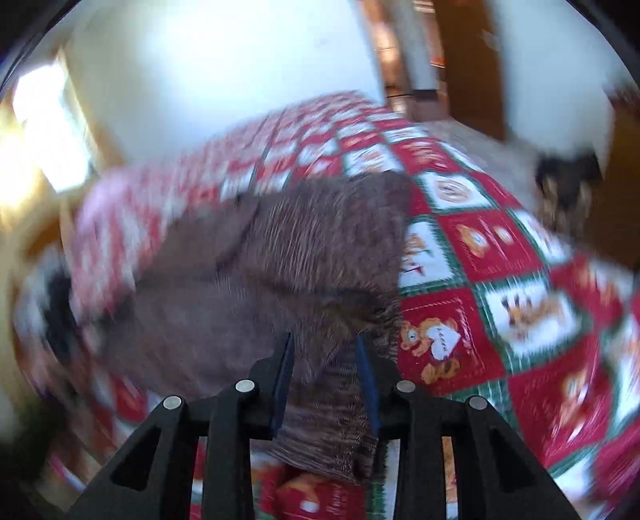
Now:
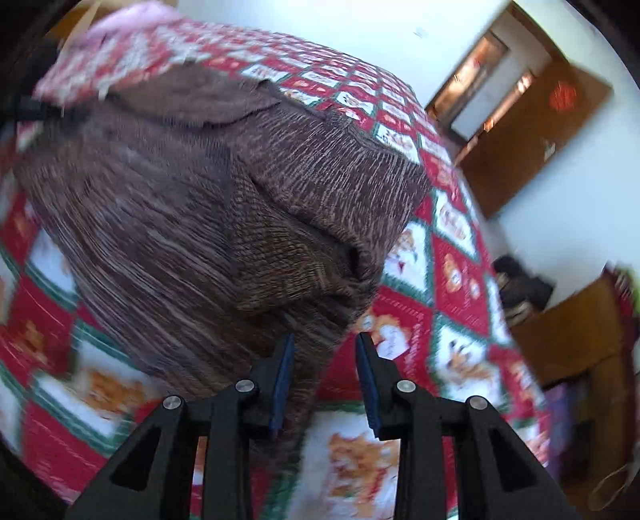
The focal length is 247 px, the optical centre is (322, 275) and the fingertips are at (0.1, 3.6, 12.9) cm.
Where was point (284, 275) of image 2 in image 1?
[321, 343]
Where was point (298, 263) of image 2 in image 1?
[326, 328]
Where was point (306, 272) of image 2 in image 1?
[332, 332]
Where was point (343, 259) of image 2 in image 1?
[362, 302]
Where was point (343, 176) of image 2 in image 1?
[335, 233]
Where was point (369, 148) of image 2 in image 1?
[344, 189]
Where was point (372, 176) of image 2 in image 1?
[358, 213]
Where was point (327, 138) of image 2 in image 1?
[309, 208]
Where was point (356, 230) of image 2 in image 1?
[362, 271]
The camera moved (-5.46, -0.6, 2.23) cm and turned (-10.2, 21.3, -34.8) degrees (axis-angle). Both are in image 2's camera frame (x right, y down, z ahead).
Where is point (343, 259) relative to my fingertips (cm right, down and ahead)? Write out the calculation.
Match in image 1: (362, 302)
Lens distortion: small
Corrected for the turn = (362, 302) rotated by (10.2, -21.3, 34.8) degrees = (265, 251)
Disparity in x = 265 - 343 = -78 px
Pixels from centre = 265 - 322 = -57 px
Depth = (focal length × move right - pixels from centre × move ahead) / disparity = (247 × (-5.46) - (-57) × 2.23) / (-78) = (-1348.62 - (-127.11)) / (-78) = -1221.51 / (-78) = 15.7 cm
Right of the camera = (x - centre x) × depth / focal length = (343 - 322) × 15.7 / 247 = 1.3 cm
Down from the camera = (y - centre y) × depth / focal length = (259 - 275) × 15.7 / 247 = -1.0 cm
Offset = (right, down, depth) - fingertips = (1.3, -1.0, 15.7) - (0.1, 3.6, 12.9) = (1.2, -4.6, 2.8) cm
Between the fingers? no
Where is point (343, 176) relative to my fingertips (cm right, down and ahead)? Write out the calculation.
Match in image 1: (335, 233)
Lens distortion: small
Corrected for the turn = (335, 233) rotated by (10.2, -21.3, 34.8) degrees = (283, 174)
Disparity in x = 283 - 343 = -60 px
Pixels from centre = 283 - 322 = -39 px
Depth = (focal length × move right - pixels from centre × move ahead) / disparity = (247 × (-5.46) - (-39) × 2.23) / (-60) = (-1348.62 - (-86.97)) / (-60) = -1261.65 / (-60) = 21.0 cm
Right of the camera ≈ 1.8 cm
Down from the camera ≈ -8.9 cm
Offset = (right, down, depth) - fingertips = (1.8, -8.9, 21.0) - (0.1, 3.6, 12.9) = (1.7, -12.5, 8.1) cm
Between the fingers? no
